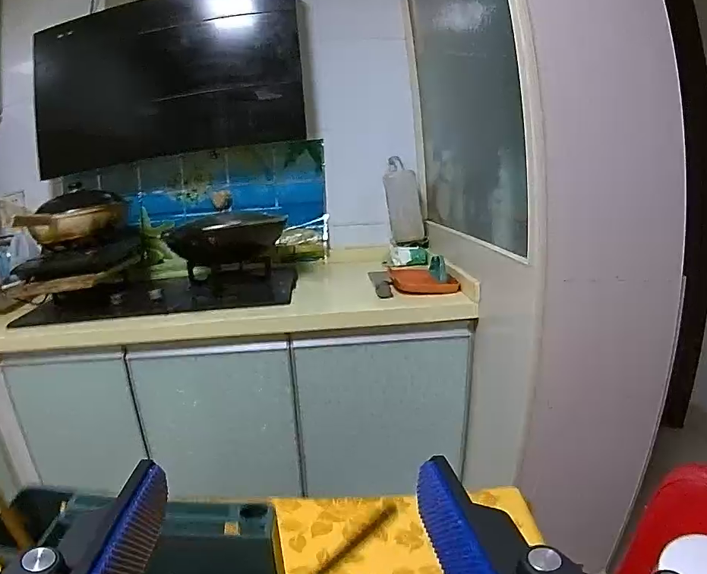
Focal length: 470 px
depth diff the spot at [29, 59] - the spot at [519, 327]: 48 centimetres.
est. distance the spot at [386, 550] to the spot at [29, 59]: 177 centimetres.
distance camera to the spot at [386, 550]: 42 centimetres.
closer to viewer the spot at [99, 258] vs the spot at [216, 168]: The spot at [99, 258].
